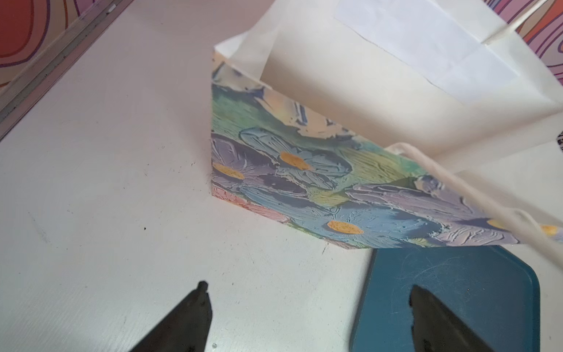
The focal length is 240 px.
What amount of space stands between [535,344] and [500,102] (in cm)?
51.5

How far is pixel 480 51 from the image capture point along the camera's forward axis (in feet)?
0.472

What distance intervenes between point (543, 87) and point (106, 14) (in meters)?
0.514

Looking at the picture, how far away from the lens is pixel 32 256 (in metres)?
0.274

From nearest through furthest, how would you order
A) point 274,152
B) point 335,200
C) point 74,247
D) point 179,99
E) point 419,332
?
1. point 419,332
2. point 274,152
3. point 335,200
4. point 74,247
5. point 179,99

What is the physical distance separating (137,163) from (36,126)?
10.4 centimetres

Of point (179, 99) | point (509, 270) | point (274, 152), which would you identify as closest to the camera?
point (274, 152)

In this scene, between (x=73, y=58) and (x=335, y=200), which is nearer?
(x=335, y=200)

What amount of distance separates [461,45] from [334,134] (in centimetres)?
13.2

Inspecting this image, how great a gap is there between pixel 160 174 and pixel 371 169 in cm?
28.0

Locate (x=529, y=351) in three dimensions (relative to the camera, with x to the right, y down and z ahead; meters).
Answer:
(0.446, 0.294, 0.403)

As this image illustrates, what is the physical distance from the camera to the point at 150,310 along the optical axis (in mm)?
288

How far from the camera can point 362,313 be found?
33.8 cm

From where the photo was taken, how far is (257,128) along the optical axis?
4.27 inches

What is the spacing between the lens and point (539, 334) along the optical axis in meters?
0.410

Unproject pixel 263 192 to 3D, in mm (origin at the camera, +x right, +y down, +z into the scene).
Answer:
(-14, 13, 217)

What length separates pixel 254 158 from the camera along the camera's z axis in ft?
0.480

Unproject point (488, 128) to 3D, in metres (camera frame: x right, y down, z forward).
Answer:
(0.168, -0.036, 0.180)

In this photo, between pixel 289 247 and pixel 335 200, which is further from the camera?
pixel 289 247

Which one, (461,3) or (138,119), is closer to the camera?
(461,3)

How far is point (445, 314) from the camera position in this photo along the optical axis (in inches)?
2.89

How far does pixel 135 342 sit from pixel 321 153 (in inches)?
11.59

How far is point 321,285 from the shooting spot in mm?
339
